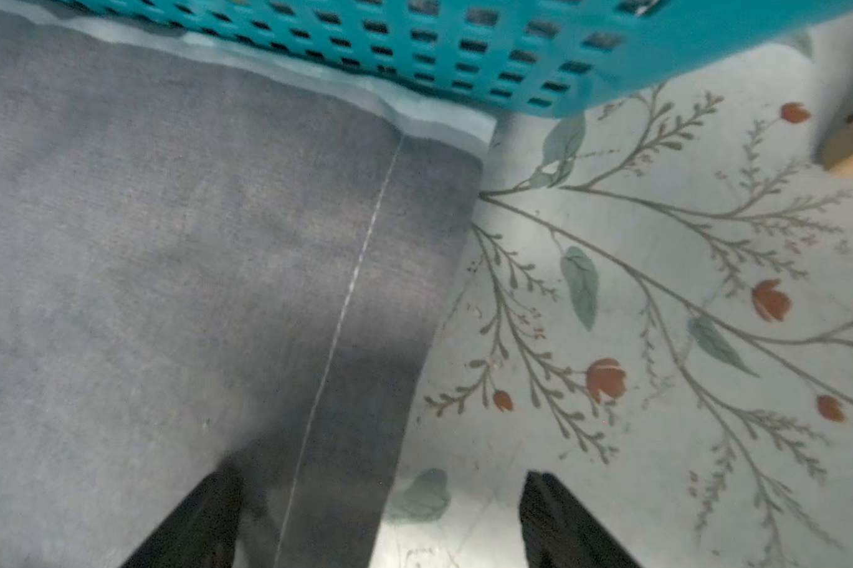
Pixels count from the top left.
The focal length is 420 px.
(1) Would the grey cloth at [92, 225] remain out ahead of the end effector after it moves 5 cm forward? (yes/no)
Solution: no
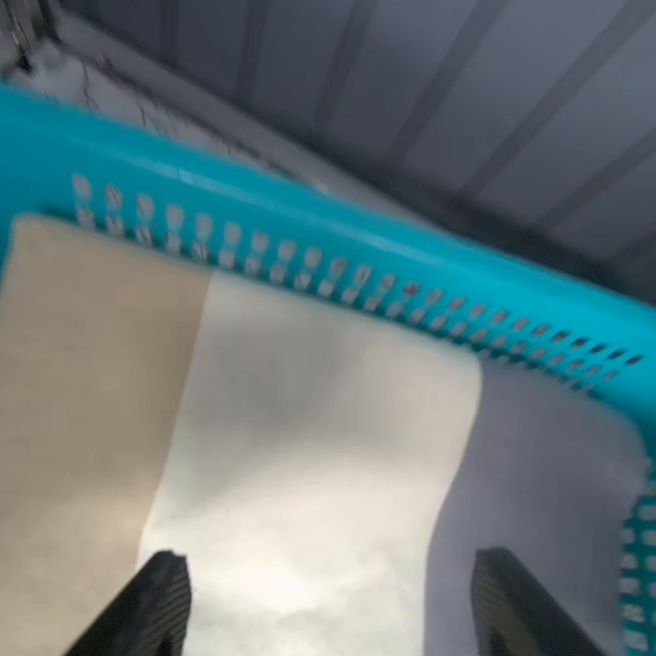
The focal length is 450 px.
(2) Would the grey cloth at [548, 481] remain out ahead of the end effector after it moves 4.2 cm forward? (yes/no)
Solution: yes
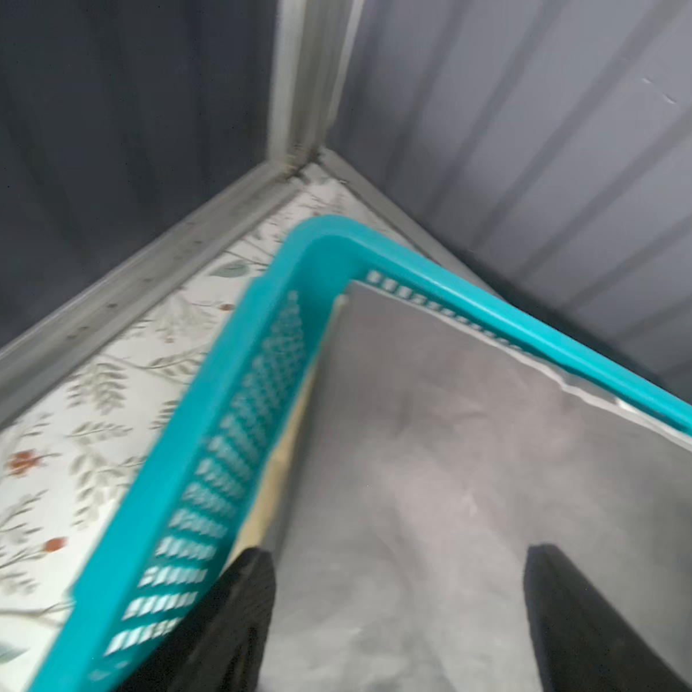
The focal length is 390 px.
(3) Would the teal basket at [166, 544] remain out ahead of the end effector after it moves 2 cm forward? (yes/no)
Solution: yes
